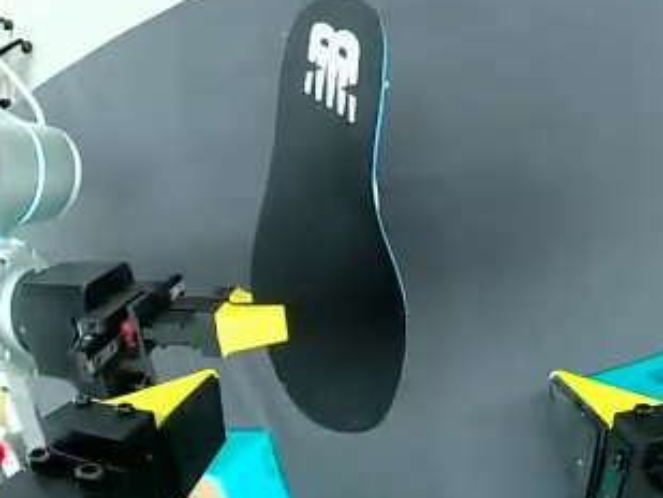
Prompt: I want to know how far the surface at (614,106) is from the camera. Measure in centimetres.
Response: 44.7 cm

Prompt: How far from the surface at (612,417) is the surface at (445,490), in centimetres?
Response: 54.1 cm

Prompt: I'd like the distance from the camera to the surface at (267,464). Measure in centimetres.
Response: 56.7 cm

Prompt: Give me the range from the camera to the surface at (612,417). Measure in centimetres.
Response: 7.4 cm

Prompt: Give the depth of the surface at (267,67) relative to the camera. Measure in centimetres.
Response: 58.0 cm

